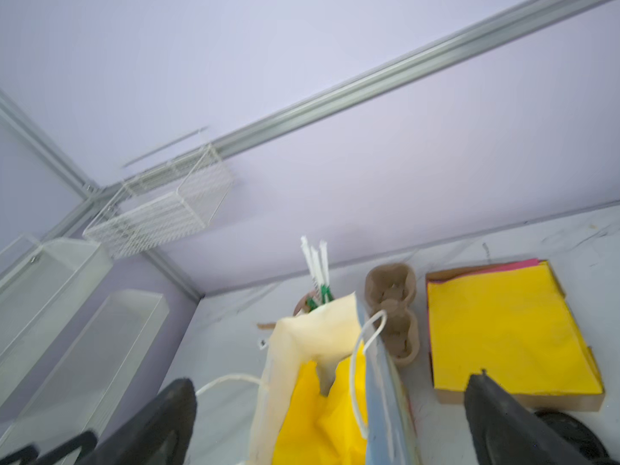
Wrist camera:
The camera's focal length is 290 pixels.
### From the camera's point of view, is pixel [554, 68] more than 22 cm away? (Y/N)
Y

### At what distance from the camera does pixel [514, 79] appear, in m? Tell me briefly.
The camera sees pixel [514, 79] at a depth of 0.451 m.

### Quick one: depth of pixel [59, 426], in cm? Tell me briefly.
Pixel [59, 426] has a depth from the camera of 59.8 cm.

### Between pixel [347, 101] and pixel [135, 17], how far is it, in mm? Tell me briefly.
As the crow flies, pixel [135, 17] to pixel [347, 101] is 374 mm.

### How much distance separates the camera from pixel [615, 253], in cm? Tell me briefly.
Measured from the camera, pixel [615, 253] is 47.9 cm away.

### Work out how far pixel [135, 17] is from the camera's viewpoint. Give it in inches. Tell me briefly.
Pixel [135, 17] sits 19.3 in from the camera.

